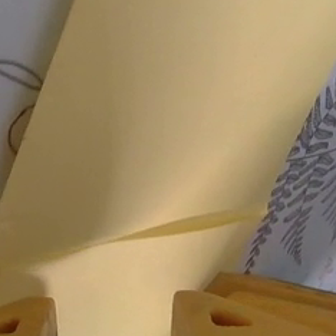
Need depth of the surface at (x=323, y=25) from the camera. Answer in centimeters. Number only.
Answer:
13.4
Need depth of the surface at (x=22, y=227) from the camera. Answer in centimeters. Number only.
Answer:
8.5
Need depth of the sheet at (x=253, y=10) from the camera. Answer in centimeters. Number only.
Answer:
10.7
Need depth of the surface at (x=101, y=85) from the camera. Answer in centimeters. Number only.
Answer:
8.3
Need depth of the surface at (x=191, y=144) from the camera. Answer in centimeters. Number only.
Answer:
11.2
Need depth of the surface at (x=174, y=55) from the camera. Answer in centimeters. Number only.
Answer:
9.3
